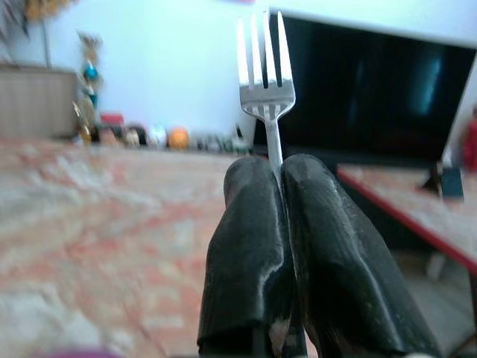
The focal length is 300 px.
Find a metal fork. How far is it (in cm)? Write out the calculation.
Pixel: (267, 104)
Edges: (240, 104), (295, 96)
Apparent size = sqrt((295 - 240)^2 + (104 - 96)^2) = 56 px
Real size ≈ 2.2 cm
Depth = focal length * real size / apparent size = 300 * 2.2 / 56 = 11.8 cm
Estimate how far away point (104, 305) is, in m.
0.264
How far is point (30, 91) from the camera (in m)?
0.996
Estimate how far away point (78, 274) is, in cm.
30.0
